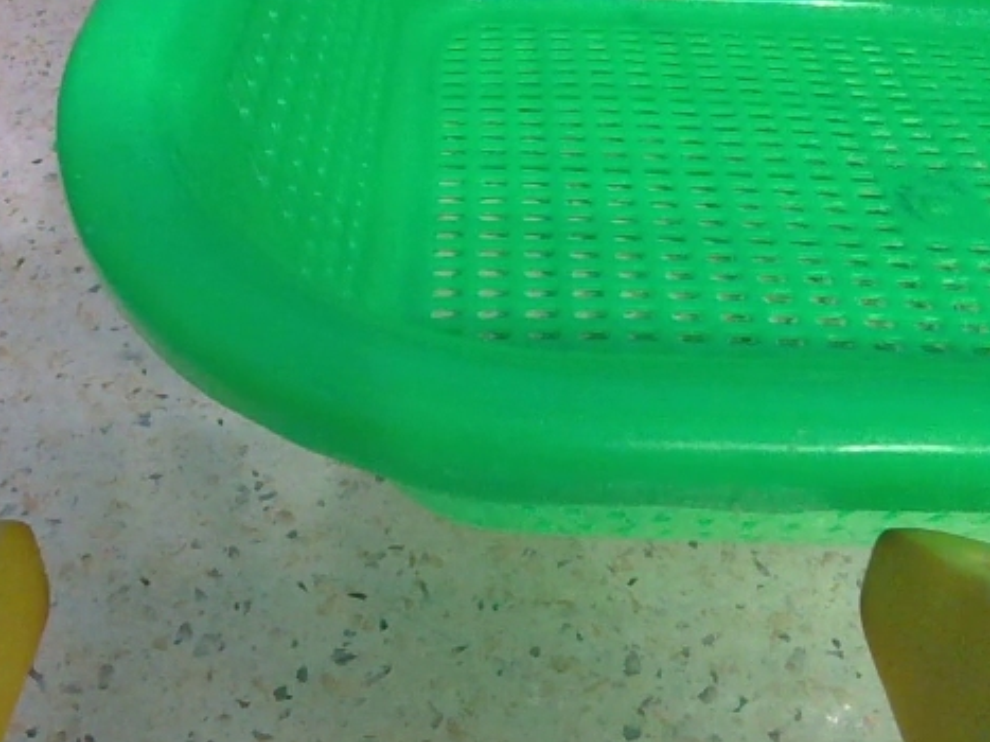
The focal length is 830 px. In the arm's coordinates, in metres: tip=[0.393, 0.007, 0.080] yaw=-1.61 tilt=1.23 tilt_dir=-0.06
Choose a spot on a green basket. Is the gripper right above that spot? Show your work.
Green basket: at (605, 145)
Going straight down, the gripper lands at: (435, 738)
Gap right in the picture ≈ 0.047 m
Gap up in the picture ≈ 0.155 m
Picture right, in the arm's axes = (cos(yaw), sin(yaw)) = (cos(-1.61), sin(-1.61)) = (-0.039, -0.999)
Picture up, in the arm's axes = (-sin(yaw), cos(yaw)) = (0.999, -0.039)
Move = gap right · picture right + gap up · picture up = 0.047 · (-0.039, -0.999) + 0.155 · (0.999, -0.039) = (0.153, -0.053) m
Target = tip + move = (0.393, 0.007) + (0.153, -0.053) = (0.546, -0.046) m
Distance to move = √(0.153² + (-0.053)²) = 0.162 m
Lined up (within 0.02 m)? 0.162 ≥ 0.02, so no
